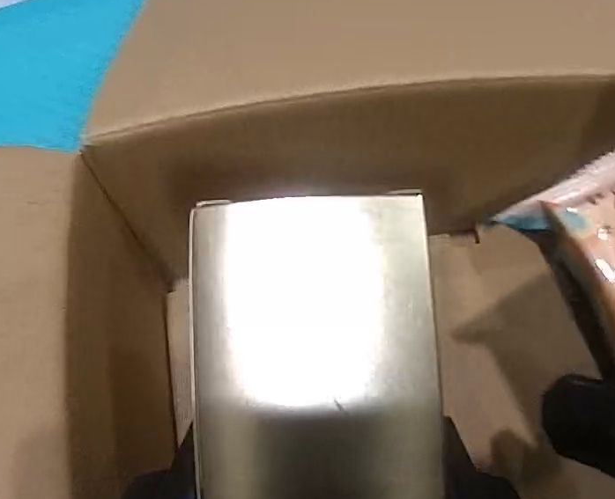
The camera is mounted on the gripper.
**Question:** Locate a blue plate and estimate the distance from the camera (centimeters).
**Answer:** Blue plate not found

